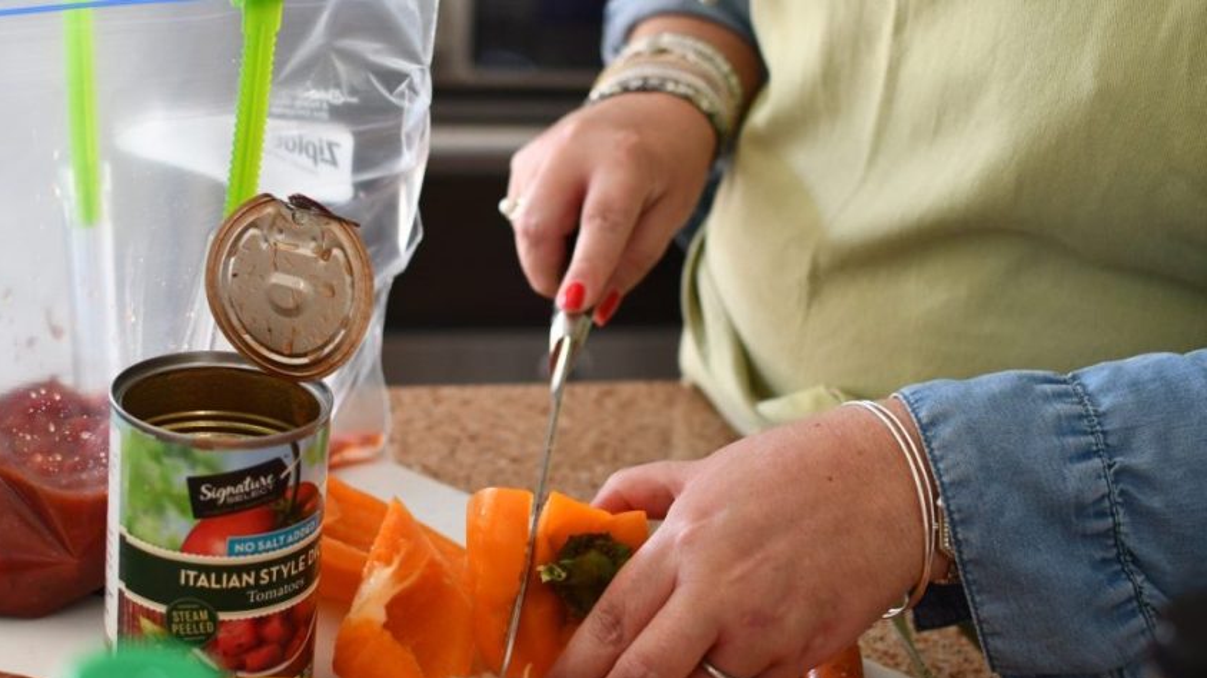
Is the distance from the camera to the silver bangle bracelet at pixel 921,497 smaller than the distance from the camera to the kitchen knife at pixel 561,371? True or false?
true
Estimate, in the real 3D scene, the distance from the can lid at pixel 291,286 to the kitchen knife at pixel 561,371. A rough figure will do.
Close to 187 mm.
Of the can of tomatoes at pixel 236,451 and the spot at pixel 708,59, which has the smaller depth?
The can of tomatoes at pixel 236,451 sits closer.
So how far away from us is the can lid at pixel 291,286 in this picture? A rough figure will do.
Depth: 853 mm.
